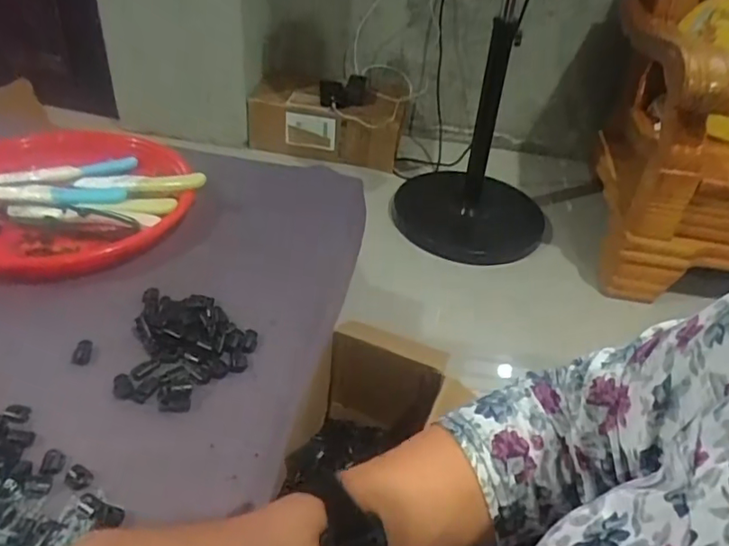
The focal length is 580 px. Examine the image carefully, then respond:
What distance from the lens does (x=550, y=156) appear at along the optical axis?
238.2 cm

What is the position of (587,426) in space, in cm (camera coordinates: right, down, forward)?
(12.3, 8.5, 32.1)

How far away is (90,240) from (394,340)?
0.56 metres

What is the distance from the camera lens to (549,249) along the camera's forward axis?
1720 millimetres

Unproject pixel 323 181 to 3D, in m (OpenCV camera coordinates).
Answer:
(-0.053, -0.117, 0.749)

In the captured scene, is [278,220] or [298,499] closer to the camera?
[298,499]

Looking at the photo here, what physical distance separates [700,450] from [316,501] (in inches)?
6.71

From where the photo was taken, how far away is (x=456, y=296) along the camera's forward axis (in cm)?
151.9

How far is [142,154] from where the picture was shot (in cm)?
69.0

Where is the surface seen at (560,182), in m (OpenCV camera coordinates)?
(0.812, -0.374, 2.409)

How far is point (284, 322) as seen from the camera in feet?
2.84

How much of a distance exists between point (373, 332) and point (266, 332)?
207 mm

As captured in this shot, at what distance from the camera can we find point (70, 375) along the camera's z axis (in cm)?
44.4

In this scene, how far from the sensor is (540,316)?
1611mm

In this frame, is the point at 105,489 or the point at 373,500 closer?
the point at 373,500

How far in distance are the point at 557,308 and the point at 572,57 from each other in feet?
3.42

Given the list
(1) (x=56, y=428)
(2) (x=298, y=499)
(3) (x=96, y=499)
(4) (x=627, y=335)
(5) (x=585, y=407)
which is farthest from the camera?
(4) (x=627, y=335)

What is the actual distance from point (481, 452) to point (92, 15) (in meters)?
1.77

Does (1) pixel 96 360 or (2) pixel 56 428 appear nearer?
(2) pixel 56 428

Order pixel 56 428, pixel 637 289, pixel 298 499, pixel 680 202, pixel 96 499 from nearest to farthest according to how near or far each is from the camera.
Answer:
pixel 298 499
pixel 96 499
pixel 56 428
pixel 680 202
pixel 637 289

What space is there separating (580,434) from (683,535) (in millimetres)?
118

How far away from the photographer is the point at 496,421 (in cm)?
34.1

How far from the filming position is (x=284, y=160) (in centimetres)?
215.7
